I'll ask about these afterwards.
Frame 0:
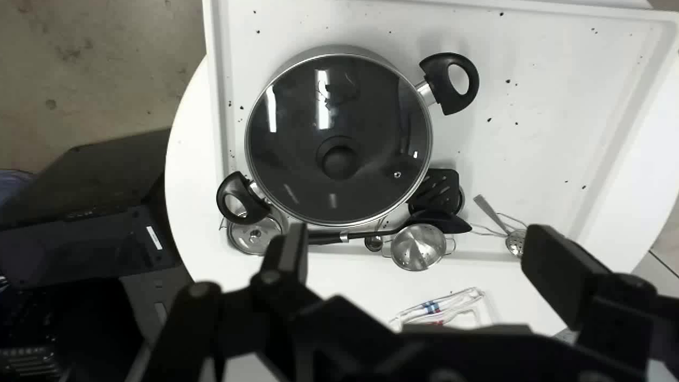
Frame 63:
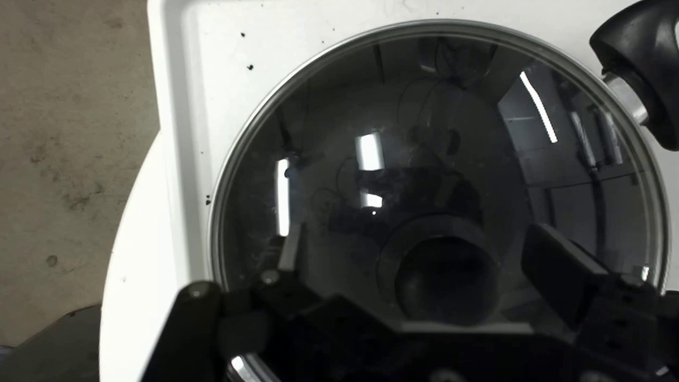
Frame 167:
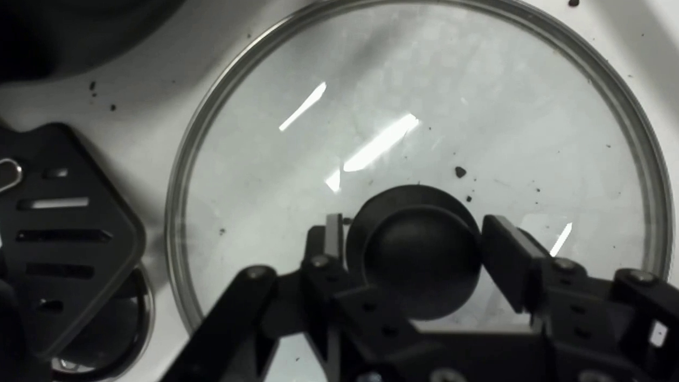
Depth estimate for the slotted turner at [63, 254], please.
about 0.192 meters
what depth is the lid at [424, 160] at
about 0.213 meters
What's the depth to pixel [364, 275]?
about 0.155 meters
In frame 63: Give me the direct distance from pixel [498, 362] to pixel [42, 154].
about 1.337 meters
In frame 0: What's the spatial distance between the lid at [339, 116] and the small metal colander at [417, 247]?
about 0.288 meters
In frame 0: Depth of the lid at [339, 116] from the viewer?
about 0.515 meters
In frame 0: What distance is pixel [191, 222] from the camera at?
about 0.715 meters
